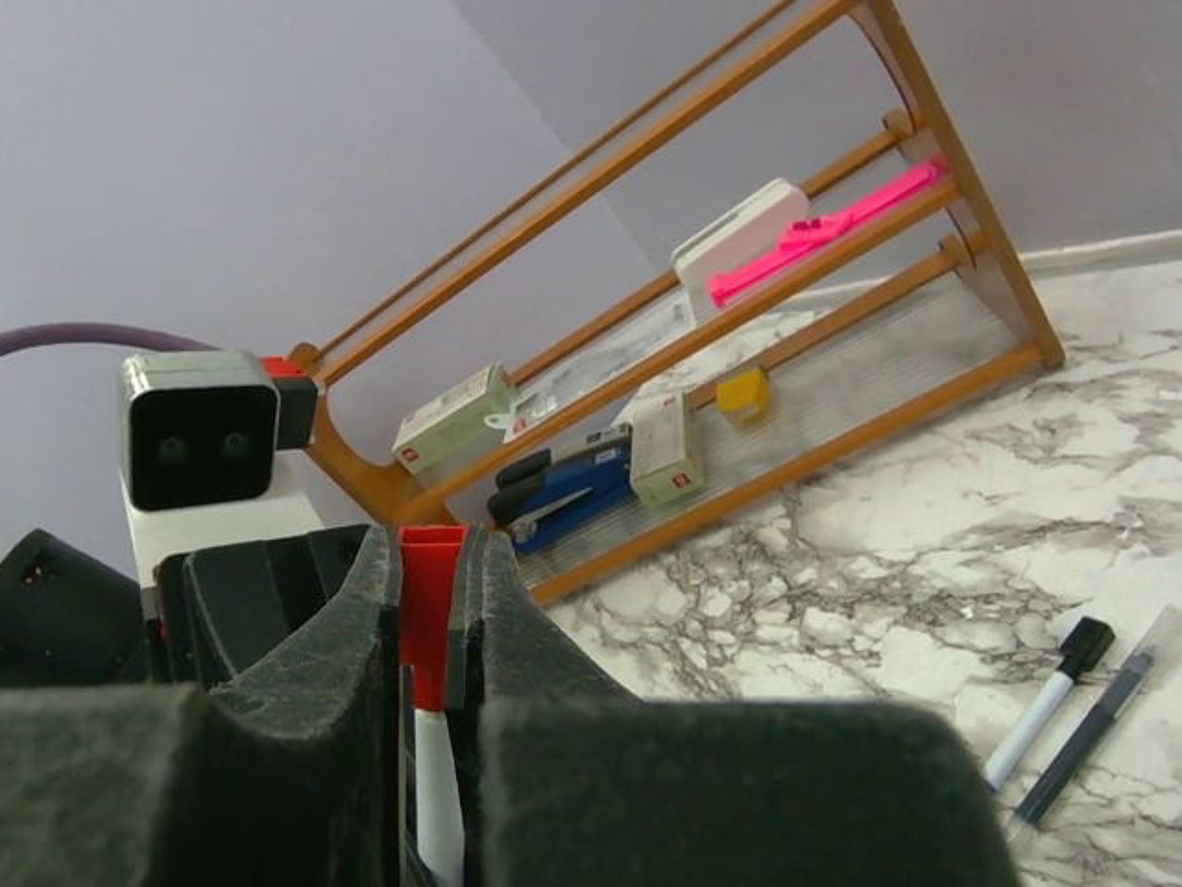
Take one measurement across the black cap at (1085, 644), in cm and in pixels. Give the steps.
True size ≈ 3.1 cm
Edge pixels: (1065, 671), (1102, 622)
Size in the image = √((1102 − 1065)² + (671 − 622)²) = 61 px
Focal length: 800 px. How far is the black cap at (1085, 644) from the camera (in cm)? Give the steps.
Depth = focal length × true size ÷ size in the image = 800 × 3.1 ÷ 61 = 40.7 cm
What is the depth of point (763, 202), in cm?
58.3
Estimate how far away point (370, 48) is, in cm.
80.0
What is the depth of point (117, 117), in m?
0.691
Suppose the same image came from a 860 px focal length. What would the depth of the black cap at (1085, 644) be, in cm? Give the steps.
Depth = focal length × true size ÷ size in the image = 860 × 3.1 ÷ 61 = 43.7 cm
